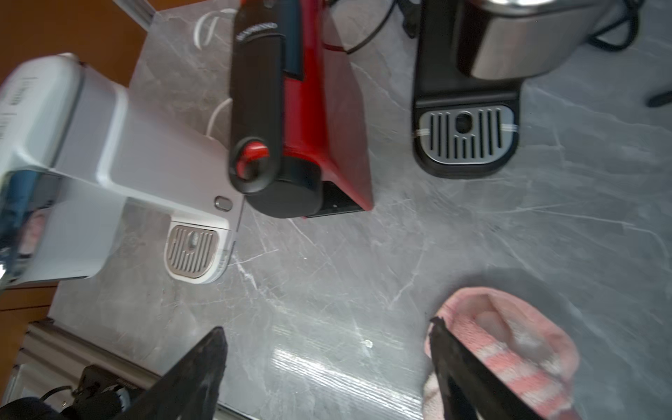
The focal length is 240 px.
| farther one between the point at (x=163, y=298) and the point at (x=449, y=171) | point at (x=163, y=298) |
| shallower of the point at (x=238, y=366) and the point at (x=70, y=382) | point at (x=238, y=366) |
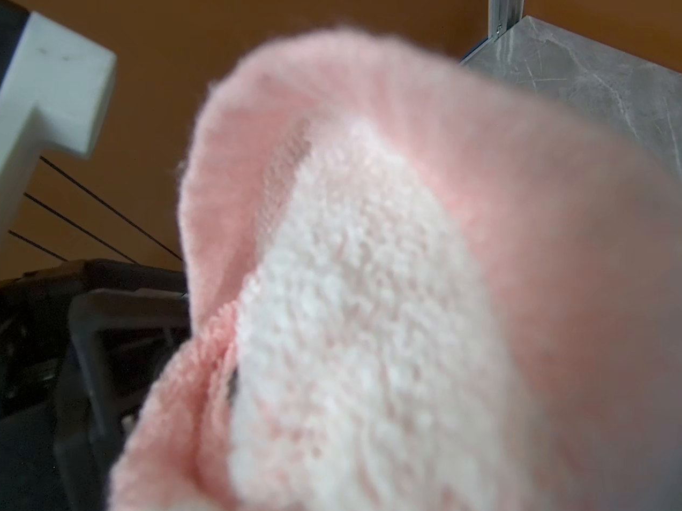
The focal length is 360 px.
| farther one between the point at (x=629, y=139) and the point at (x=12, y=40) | point at (x=629, y=139) |
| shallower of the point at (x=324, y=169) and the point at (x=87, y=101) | point at (x=324, y=169) |
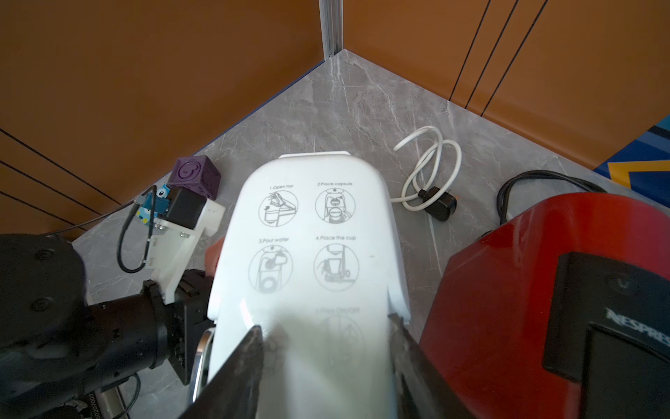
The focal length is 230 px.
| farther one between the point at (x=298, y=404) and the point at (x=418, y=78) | point at (x=418, y=78) |
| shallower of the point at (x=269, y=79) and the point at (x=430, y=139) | point at (x=430, y=139) |
